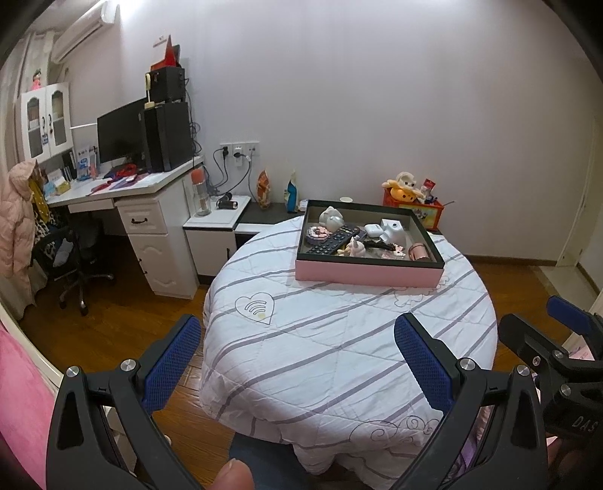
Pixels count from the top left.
(1) Camera-wise, the spot at pixel x=199, y=231 or the spot at pixel x=434, y=326, which is closer? Reply in plain English.
Solution: The spot at pixel x=434, y=326 is in front.
(2) Camera-wise, the white earbud case at pixel x=373, y=228 or the spot at pixel x=181, y=136, which is closer? Reply in plain English.
Solution: The white earbud case at pixel x=373, y=228 is in front.
(3) Camera-wise, the spot at pixel x=390, y=290 or the black remote at pixel x=334, y=238, which is closer? Reply in plain English.
Solution: The spot at pixel x=390, y=290 is in front.
(4) Camera-wise, the spot at pixel x=340, y=335 or the spot at pixel x=391, y=181, which is closer? Reply in plain English.
Solution: The spot at pixel x=340, y=335 is in front.
(5) How far away from the viewer does the spot at pixel x=213, y=231 sit? Reply in plain English.
Solution: 1.151 metres, roughly.
